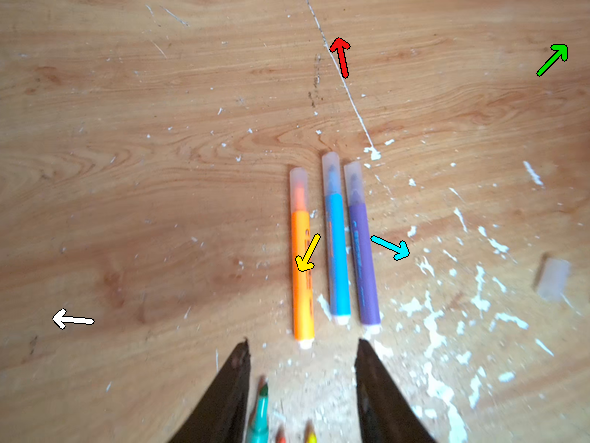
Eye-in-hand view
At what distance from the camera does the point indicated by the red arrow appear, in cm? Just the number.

25.7

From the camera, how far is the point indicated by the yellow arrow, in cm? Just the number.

19.9

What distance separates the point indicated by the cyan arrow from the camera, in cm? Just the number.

22.4

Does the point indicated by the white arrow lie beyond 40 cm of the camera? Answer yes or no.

no

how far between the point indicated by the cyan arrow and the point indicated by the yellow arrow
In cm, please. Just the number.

9.9

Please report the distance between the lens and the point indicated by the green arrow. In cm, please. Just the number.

29.5

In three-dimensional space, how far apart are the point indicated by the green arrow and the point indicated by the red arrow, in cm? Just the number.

29.1

